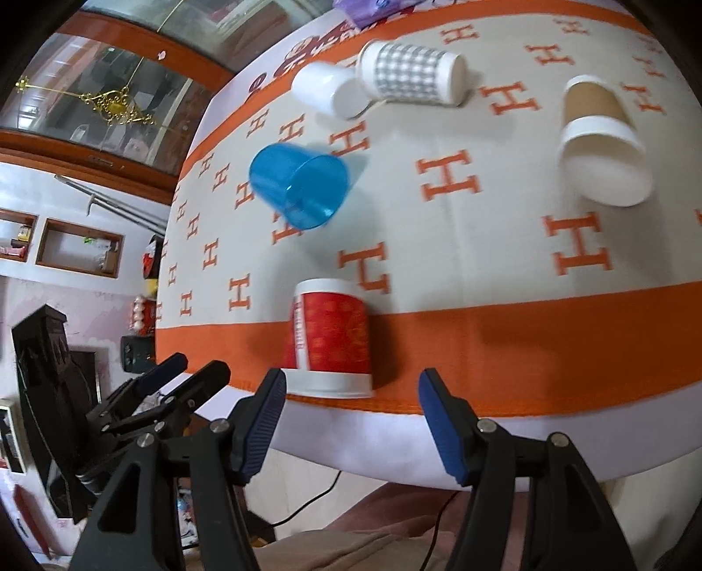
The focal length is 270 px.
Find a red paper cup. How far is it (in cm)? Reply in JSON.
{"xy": [327, 352], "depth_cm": 15.9}
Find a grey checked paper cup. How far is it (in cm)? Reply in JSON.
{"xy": [413, 80], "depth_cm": 16.0}
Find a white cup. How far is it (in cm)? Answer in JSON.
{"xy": [327, 88], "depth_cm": 20.4}
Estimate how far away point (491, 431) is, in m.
0.07
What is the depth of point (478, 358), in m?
0.16
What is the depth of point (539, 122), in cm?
14.2
